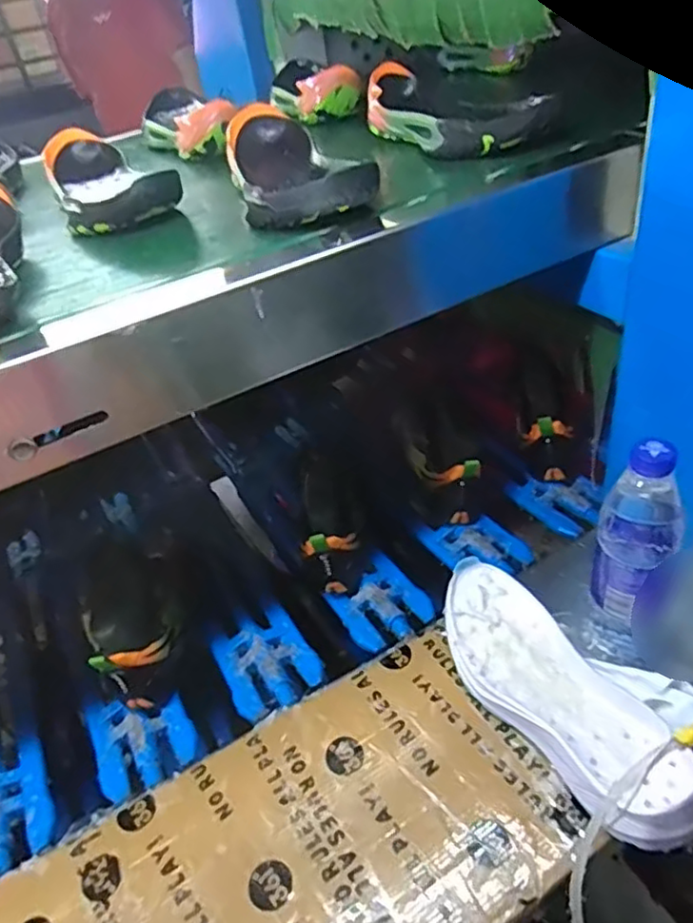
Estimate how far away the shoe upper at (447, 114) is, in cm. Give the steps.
Edge pixels: (367, 90), (547, 129)
Actual span across the view ≈ 18.7 cm
Span in pixels = sqrt((547 - 367)^2 + (129 - 90)^2) = 184 px
Focal length ≈ 640 px
Distance = focal length * actual span / span in pixels = 640 * 18.7 / 184 = 65.0 cm
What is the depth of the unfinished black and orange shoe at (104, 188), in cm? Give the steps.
Edge pixels: (46, 178), (180, 179)
Actual span across the view ≈ 13.6 cm
Span in pixels = sqrt((180 - 46)^2 + (179 - 178)^2) = 134 px
Distance = focal length * actual span / span in pixels = 640 * 13.6 / 134 = 65.0 cm
